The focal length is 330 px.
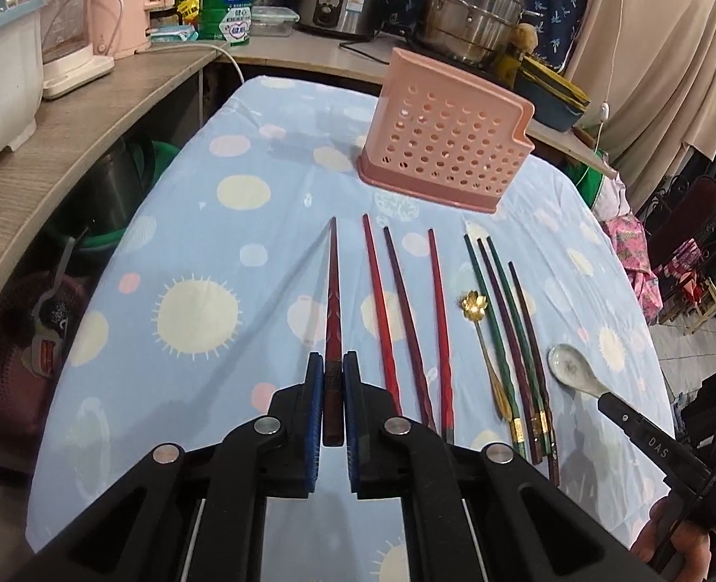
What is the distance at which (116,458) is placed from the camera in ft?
0.47

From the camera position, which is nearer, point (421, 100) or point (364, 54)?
point (421, 100)

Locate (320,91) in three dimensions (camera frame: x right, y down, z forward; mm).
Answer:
(-59, -335, 482)

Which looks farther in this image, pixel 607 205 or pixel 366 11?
pixel 607 205

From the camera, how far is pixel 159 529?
3.9 centimetres

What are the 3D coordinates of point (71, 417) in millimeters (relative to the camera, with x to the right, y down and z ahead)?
(-187, 88, 145)

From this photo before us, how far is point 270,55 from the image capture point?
538mm

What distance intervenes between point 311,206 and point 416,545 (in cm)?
29.5

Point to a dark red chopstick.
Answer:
(333, 302)

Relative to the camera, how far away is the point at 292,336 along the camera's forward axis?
22.8cm

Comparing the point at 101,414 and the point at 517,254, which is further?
the point at 517,254

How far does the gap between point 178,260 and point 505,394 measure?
28.6 centimetres

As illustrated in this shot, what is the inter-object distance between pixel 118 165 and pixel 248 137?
11.87 inches

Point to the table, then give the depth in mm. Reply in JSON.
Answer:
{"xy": [235, 206], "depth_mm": 281}

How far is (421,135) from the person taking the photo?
303mm

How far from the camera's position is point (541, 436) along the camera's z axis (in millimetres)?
228

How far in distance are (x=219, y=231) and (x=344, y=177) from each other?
0.496 feet

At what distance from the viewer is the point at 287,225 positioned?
285 mm

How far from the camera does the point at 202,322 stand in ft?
0.70
